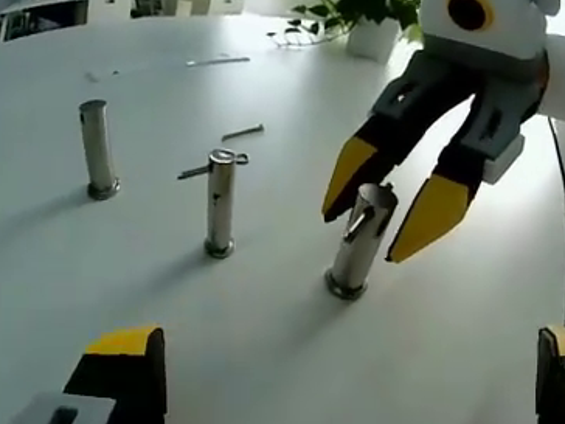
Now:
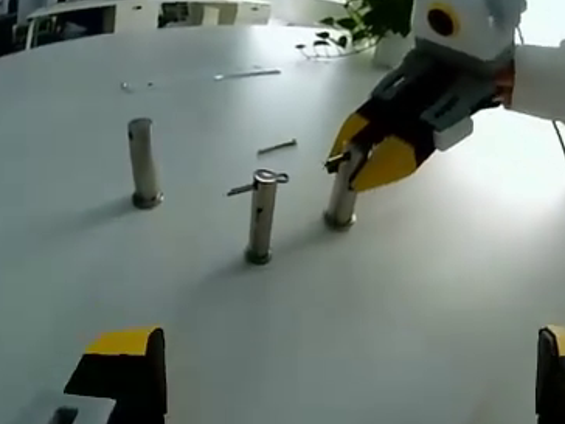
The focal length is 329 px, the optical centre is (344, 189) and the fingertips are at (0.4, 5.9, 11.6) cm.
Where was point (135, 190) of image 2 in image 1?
[90, 179]
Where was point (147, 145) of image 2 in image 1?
[100, 128]
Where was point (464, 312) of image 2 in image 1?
[447, 307]
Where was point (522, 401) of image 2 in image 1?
[521, 402]
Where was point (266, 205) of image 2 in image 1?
[224, 191]
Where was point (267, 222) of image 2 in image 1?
[226, 210]
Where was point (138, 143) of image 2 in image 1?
[91, 126]
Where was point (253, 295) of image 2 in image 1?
[215, 290]
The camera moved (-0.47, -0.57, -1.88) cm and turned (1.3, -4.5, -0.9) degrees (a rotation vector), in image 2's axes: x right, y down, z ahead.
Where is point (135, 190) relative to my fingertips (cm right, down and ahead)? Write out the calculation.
Match in image 1: (90, 179)
Lens distortion: too large to triangulate
Depth ≈ 21.2 cm
Right of the camera ≈ -15.7 cm
Down from the camera ≈ 0.1 cm
Offset = (right, down, depth) - fingertips = (-15.7, 0.1, 21.2) - (0.4, 5.9, 11.6) = (-16.1, -5.8, 9.6) cm
Between the fingers? no
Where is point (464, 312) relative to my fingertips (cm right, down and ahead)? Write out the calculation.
Match in image 1: (447, 307)
Lens distortion: too large to triangulate
Depth ≈ 20.5 cm
Right of the camera ≈ 8.3 cm
Down from the camera ≈ 8.6 cm
Offset = (right, down, depth) - fingertips = (8.3, 8.6, 20.5) - (0.4, 5.9, 11.6) = (7.9, 2.7, 8.9) cm
Between the fingers? no
